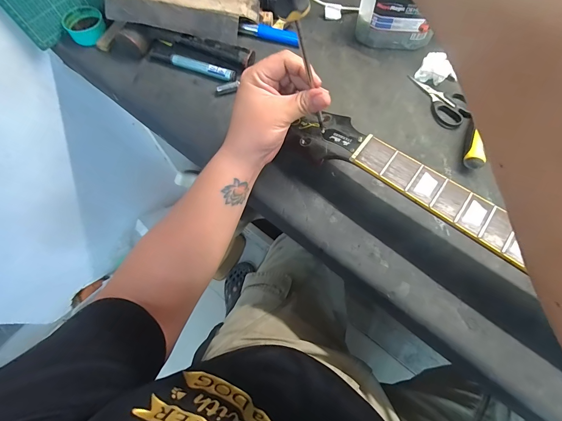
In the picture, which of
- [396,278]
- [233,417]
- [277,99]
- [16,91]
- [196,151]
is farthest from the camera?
[16,91]

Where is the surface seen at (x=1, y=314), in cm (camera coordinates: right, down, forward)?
(-76.7, 28.5, 83.5)

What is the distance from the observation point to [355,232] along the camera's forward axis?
0.390 m

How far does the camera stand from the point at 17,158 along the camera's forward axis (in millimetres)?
610

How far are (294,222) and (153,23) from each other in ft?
1.194

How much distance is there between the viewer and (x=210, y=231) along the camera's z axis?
1.180ft

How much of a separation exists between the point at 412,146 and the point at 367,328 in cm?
78.9

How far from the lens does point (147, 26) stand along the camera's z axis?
45.9 cm

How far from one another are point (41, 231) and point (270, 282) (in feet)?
2.088

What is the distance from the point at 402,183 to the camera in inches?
13.22

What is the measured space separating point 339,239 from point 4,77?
594mm

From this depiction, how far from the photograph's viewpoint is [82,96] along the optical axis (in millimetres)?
605

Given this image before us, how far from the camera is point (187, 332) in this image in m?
1.041

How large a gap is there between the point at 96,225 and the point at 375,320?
937 millimetres

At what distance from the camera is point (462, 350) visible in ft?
1.120

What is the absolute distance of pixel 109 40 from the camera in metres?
0.494

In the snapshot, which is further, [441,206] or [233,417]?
[441,206]

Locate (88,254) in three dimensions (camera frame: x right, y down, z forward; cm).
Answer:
(-58.3, 13.5, 91.4)

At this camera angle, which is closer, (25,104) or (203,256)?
(203,256)

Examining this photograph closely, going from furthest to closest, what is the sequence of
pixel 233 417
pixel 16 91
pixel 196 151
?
pixel 16 91, pixel 196 151, pixel 233 417

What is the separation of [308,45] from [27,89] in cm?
49.9

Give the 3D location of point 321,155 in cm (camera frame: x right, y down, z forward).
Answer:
(5.2, -6.9, 37.3)

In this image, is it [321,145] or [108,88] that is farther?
[108,88]
